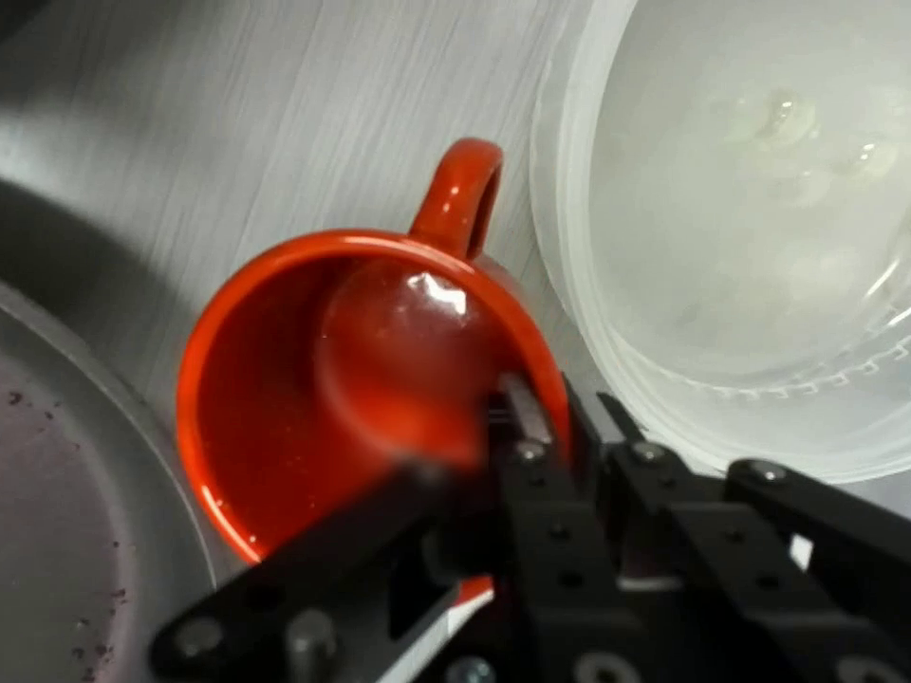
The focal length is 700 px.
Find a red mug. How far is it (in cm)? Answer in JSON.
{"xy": [364, 330], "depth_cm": 20.6}
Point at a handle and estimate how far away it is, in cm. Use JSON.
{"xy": [449, 226], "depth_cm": 15.7}
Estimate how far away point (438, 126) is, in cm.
25.4
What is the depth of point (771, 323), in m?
0.325
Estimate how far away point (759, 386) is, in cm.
33.0
